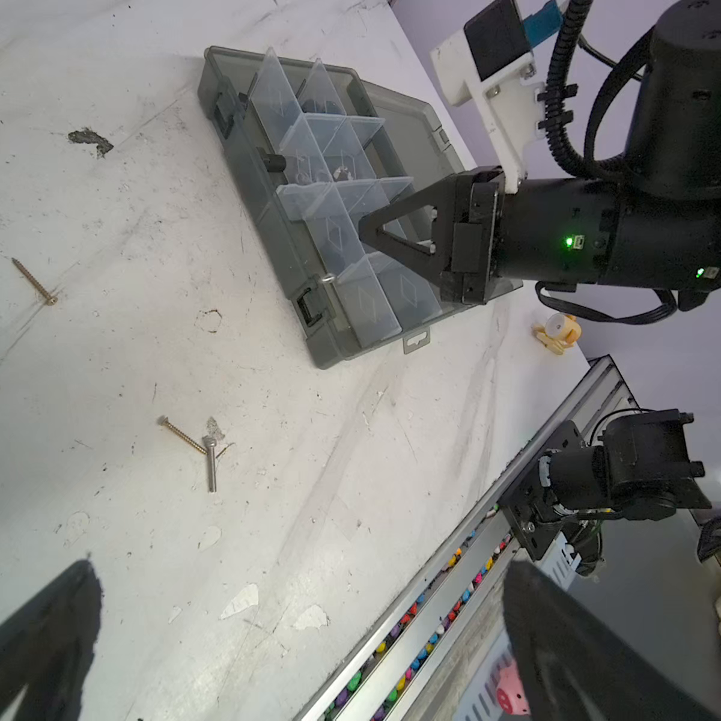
how far forward along the gripper's pointing direction is the brass screw at pixel (x=182, y=435) relative to the finger tips
a) 178 mm
b) 353 mm
c) 1389 mm
d) 701 mm
a
Should the jaws be shifted right to match up with the brass screw at pixel (x=182, y=435)?
a) No
b) Yes
a
